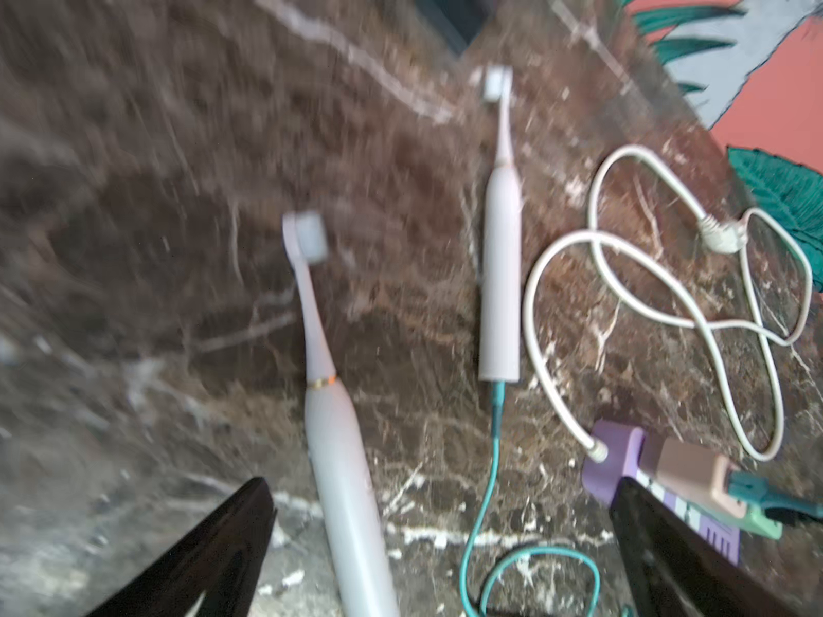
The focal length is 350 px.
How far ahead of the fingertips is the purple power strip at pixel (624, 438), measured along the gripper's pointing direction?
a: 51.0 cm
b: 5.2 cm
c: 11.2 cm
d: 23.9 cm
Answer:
c
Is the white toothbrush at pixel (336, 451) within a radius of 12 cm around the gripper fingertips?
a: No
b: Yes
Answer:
b
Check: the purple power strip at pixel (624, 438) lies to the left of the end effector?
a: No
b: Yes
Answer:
a
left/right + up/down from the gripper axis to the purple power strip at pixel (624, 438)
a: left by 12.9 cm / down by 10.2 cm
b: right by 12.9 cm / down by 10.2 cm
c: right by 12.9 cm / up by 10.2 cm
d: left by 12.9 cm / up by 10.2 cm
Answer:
b
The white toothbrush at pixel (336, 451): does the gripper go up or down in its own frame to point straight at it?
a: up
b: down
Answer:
b
